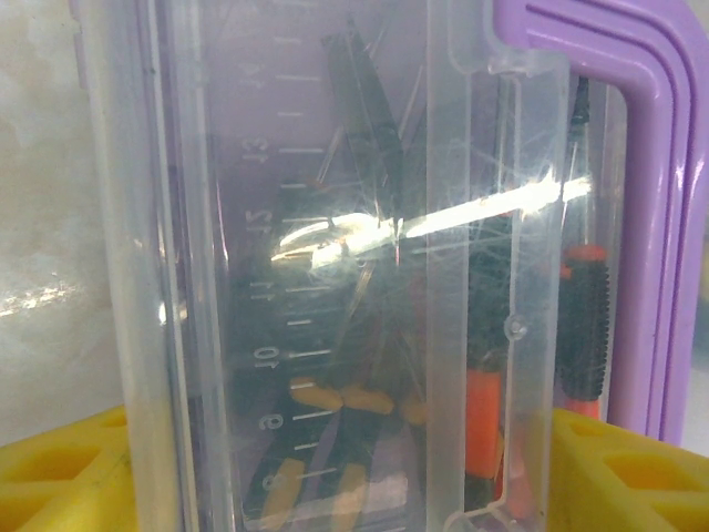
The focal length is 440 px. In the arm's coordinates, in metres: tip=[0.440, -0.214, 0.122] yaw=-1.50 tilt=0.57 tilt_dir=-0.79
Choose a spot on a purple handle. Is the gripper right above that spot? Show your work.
Purple handle: pixel (646, 47)
Where the gripper would land: (350, 428)
Error right in the image: about 0.054 m
Error up in the image: about 0.080 m
Image right, in the arm's axes = (cos(yaw), sin(yaw)) = (cos(-1.50), sin(-1.50)) = (0.071, -0.997)
Image up, in the arm's axes = (-sin(yaw), cos(yaw)) = (0.997, 0.071)
Move = error right * image right + error up * image up = 0.054 * (0.071, -0.997) + 0.080 * (0.997, 0.071) = (0.084, -0.048) m
Goal = tip + move = (0.440, -0.214) + (0.084, -0.048) = (0.524, -0.262) m
Length of the move = sqrt(0.084^2 + (-0.048)^2) = 0.097 m
Lined up (within 0.02 m)? 0.097 >= 0.02, so no
